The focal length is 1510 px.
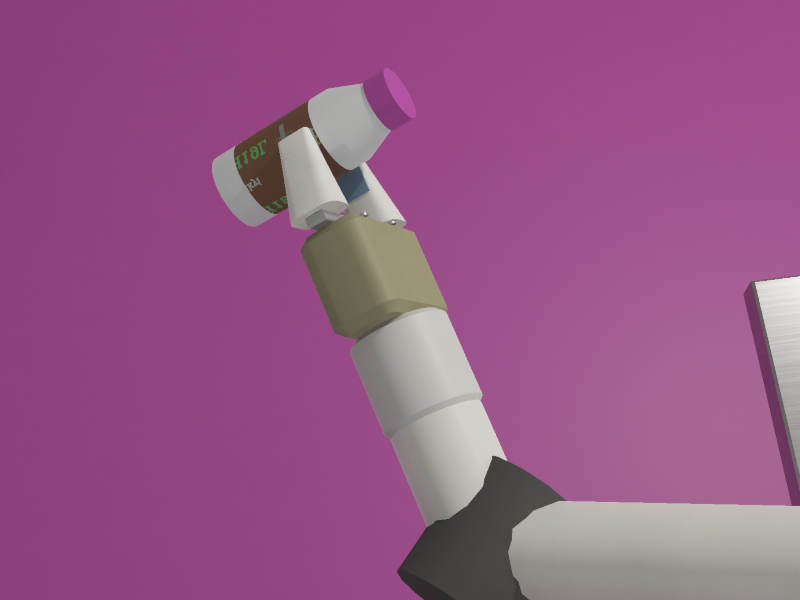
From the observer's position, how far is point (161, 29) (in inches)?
76.56

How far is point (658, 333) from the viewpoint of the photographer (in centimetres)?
179.9

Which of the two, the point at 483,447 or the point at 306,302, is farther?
the point at 306,302

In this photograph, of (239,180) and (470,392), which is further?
(239,180)

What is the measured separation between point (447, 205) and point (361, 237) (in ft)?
3.657

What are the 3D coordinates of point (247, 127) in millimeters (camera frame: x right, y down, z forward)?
(-191, -216, 1895)

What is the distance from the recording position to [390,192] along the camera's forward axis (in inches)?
73.37

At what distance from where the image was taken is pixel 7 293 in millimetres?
1818

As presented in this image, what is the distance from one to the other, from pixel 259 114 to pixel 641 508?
1279 mm

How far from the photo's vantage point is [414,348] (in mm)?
746

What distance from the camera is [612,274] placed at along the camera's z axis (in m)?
1.825

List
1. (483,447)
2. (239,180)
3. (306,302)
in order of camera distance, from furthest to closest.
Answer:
1. (306,302)
2. (239,180)
3. (483,447)

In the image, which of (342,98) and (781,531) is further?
(342,98)

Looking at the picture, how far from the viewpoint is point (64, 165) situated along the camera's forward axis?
187.8cm

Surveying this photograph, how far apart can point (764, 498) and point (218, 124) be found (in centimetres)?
80.2

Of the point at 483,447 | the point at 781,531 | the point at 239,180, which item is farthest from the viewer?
the point at 239,180

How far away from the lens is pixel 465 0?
195.9 cm

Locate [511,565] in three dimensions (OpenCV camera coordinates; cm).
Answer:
(5.3, 12.5, 71.4)

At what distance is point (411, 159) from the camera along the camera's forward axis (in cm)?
187.9

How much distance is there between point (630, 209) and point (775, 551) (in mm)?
1226

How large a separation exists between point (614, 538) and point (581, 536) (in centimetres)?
1.6

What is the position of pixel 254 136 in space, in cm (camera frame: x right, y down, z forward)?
(-7.7, -8.7, 80.4)

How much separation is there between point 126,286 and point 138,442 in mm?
195
